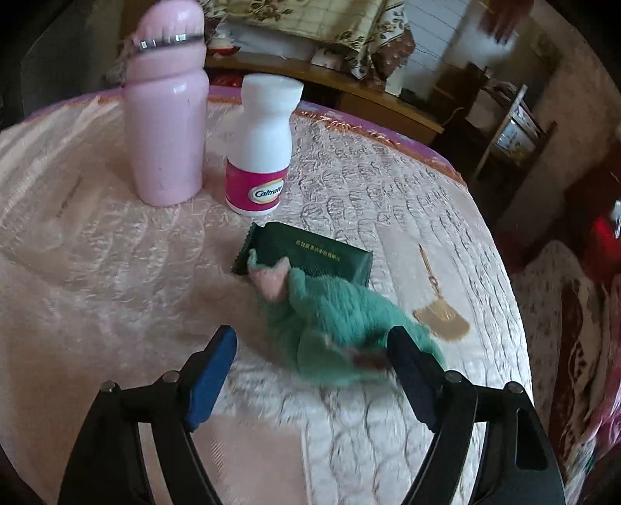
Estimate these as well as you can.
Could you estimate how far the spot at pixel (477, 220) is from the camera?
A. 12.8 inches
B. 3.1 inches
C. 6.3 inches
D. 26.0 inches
A. 12.8 inches
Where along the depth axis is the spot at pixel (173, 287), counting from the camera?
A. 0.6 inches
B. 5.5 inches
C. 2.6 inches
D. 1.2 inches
B. 5.5 inches
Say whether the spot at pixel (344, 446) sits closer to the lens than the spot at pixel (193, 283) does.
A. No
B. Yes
B. Yes
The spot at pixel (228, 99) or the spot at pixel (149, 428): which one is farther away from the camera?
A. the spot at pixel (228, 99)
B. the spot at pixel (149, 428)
A. the spot at pixel (228, 99)
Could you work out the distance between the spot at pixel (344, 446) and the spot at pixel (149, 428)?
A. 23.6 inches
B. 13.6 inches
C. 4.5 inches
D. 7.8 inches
C. 4.5 inches
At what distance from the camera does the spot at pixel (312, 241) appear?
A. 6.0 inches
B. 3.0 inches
A. 6.0 inches
